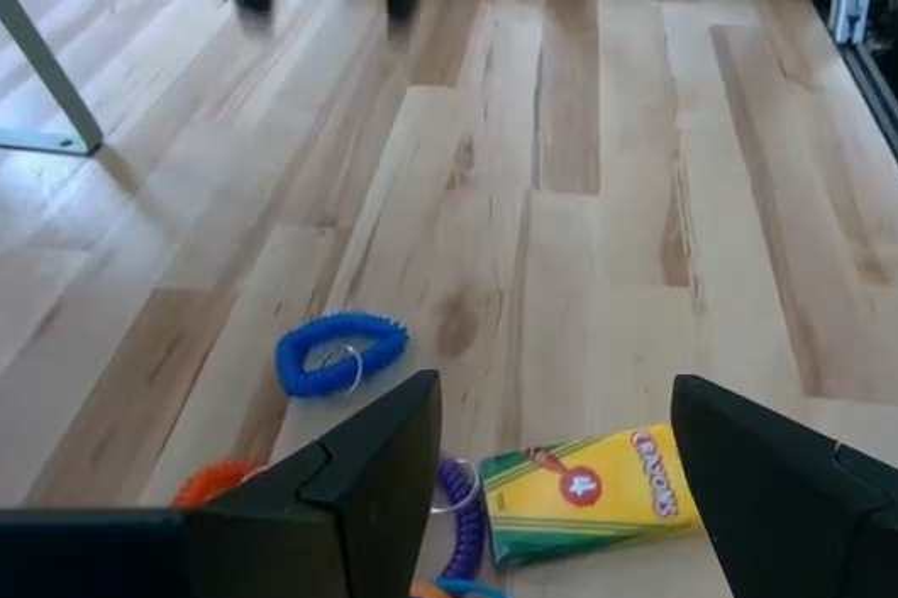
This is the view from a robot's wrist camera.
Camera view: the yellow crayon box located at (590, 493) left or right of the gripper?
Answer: right
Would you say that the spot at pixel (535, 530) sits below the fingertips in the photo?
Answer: yes
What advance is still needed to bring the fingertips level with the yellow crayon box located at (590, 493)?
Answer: 6.8 cm
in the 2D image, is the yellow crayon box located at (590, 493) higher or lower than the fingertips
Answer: lower
